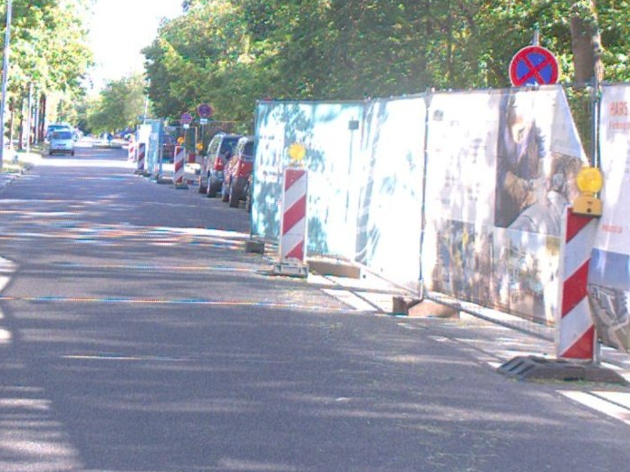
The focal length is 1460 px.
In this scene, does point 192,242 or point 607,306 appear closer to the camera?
point 607,306

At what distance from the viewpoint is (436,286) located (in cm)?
1366

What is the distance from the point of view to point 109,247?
1955 centimetres

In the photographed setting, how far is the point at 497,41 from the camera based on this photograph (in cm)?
2641

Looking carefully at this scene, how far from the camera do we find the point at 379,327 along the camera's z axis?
40.8ft

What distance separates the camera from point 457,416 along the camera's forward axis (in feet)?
27.8

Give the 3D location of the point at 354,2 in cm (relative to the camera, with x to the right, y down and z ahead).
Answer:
(94, -521, 3423)

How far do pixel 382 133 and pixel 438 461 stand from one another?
8986 mm

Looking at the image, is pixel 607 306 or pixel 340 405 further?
pixel 607 306

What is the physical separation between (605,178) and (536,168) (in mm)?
1175

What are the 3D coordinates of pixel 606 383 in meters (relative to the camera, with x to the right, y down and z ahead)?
(1.96, 0.95, 10.25)

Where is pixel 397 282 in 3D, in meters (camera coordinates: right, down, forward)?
(0.83, 0.44, 15.12)

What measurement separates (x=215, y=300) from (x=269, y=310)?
83 centimetres

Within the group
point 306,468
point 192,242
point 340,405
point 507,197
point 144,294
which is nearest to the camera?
point 306,468

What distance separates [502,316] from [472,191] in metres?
1.87

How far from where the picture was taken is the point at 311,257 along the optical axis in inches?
772

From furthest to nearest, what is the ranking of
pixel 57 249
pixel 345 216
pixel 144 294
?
pixel 57 249
pixel 345 216
pixel 144 294

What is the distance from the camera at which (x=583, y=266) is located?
1047cm

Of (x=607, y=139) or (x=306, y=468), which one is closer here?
(x=306, y=468)

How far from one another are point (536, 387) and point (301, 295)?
195 inches

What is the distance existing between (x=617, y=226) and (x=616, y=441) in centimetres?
224

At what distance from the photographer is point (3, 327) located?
1142 cm

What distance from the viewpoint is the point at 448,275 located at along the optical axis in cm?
1330
